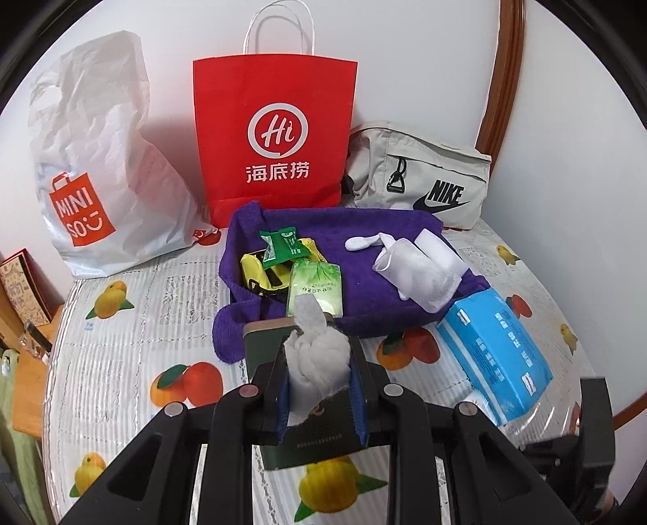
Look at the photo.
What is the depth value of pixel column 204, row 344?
About 24.2 cm
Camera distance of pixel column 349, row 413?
About 15.4 cm
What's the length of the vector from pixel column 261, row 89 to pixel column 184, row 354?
About 33.4 cm
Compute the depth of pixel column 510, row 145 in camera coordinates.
About 46.8 cm
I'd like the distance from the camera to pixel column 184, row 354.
About 22.9 cm
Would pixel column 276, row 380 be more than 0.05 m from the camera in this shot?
Yes
